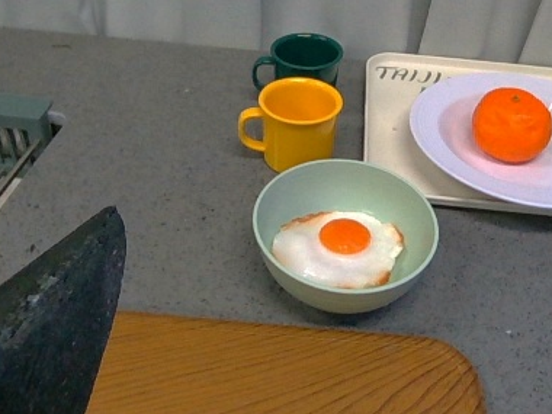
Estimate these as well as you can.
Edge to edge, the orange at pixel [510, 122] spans 2.9 in.
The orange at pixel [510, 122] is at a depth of 21.4 in.
